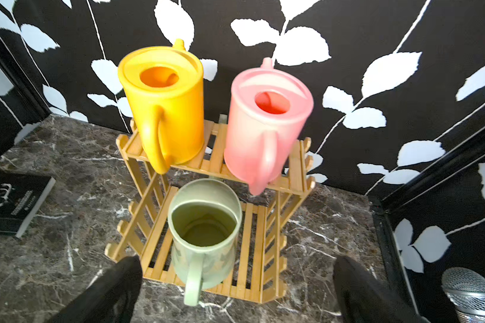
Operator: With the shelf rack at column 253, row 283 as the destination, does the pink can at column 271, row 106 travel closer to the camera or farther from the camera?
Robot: Farther
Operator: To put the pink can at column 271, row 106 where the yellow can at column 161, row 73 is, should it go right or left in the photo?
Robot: Left
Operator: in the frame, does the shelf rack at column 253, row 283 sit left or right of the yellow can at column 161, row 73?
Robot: Right
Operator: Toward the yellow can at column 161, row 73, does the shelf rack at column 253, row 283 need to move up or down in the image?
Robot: Up
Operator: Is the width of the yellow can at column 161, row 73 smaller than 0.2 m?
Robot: Yes
